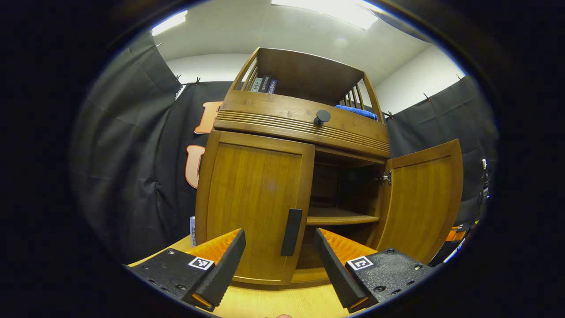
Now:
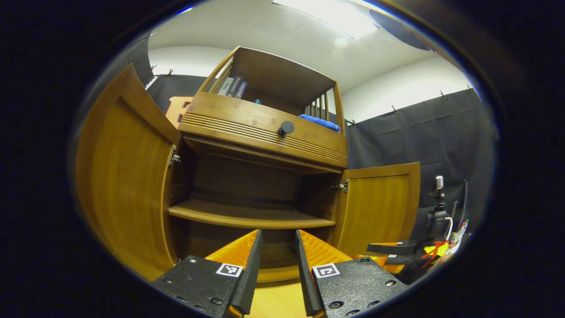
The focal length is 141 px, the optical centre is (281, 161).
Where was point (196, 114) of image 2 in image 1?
[230, 111]
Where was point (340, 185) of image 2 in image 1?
[384, 177]
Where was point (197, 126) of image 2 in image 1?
[233, 122]
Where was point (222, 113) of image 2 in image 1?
[255, 108]
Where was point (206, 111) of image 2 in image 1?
[239, 108]
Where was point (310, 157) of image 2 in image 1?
[350, 146]
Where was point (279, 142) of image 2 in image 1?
[316, 132]
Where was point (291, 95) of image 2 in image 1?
[323, 90]
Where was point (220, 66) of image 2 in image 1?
[245, 68]
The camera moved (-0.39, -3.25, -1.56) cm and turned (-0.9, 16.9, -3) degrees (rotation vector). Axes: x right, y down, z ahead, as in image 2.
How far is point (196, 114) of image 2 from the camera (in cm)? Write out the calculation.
Same point in image 1: (230, 111)
Lens distortion: too large to triangulate
Depth ≈ 31.5 cm
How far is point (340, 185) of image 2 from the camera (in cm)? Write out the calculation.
Same point in image 1: (384, 177)
Lens distortion: too large to triangulate
Depth ≈ 46.8 cm
